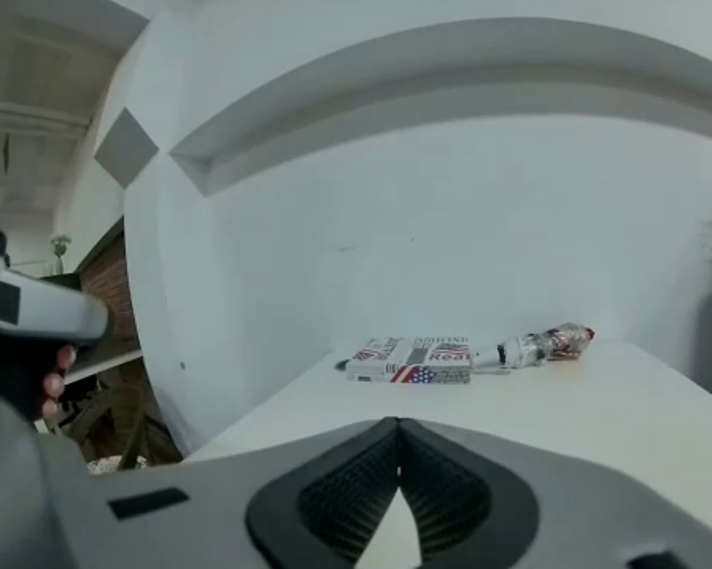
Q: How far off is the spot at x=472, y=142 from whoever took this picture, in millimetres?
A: Roughly 486 mm.
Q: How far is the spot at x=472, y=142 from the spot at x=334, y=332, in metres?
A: Roughly 0.621 m in a straight line.
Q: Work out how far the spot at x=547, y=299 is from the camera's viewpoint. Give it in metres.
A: I'd estimate 0.450 m.
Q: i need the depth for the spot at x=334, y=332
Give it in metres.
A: Looks like 0.689 m.
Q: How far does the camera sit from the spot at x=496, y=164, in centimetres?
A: 47.0 cm from the camera.
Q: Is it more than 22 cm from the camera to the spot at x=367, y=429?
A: no
